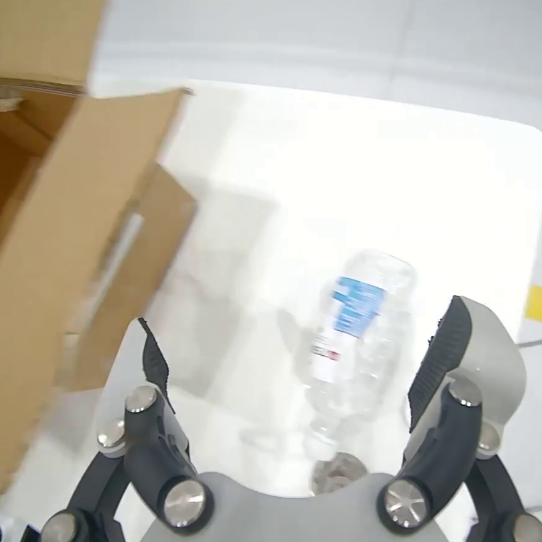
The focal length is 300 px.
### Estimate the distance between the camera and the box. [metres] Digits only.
0.157

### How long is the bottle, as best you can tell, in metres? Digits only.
0.178

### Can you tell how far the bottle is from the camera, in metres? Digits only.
0.242

